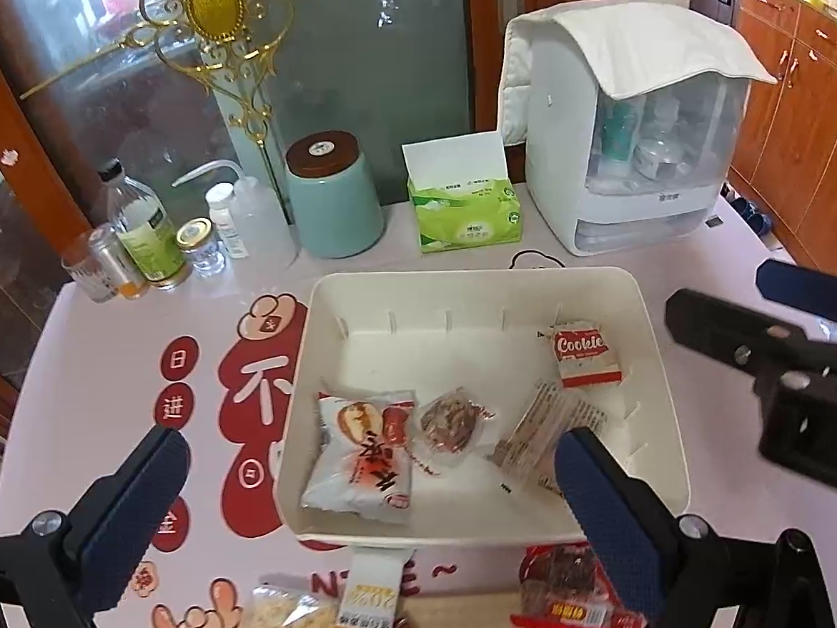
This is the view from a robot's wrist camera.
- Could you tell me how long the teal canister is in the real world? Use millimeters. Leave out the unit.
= 153
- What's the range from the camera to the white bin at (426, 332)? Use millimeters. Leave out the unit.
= 452
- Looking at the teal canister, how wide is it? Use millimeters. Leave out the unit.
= 98
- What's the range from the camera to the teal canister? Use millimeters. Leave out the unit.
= 495
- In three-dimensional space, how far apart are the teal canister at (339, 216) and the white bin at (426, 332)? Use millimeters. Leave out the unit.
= 166
